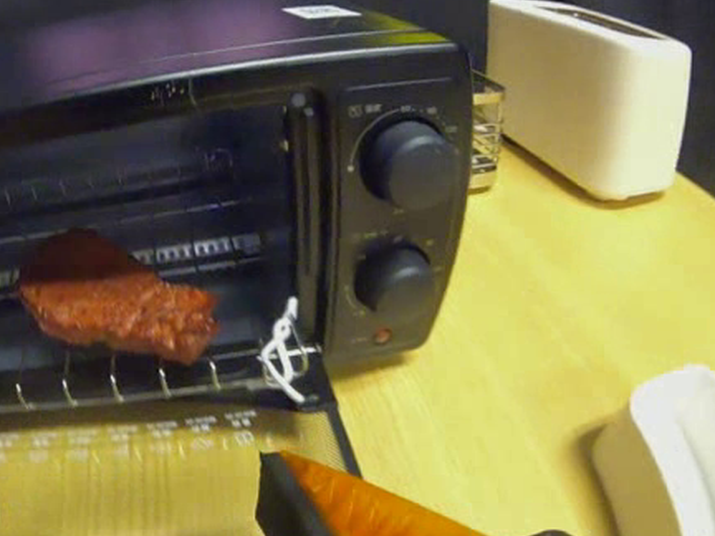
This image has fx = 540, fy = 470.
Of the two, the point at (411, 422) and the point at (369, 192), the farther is the point at (411, 422).
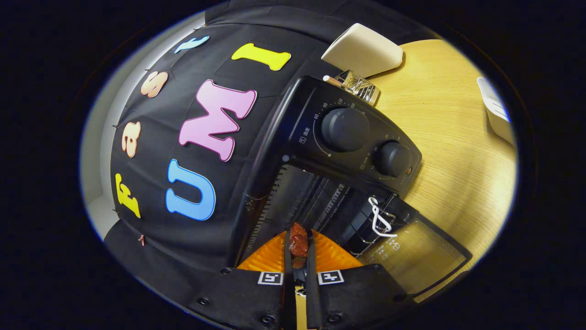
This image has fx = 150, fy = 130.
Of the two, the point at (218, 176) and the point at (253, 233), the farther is the point at (218, 176).
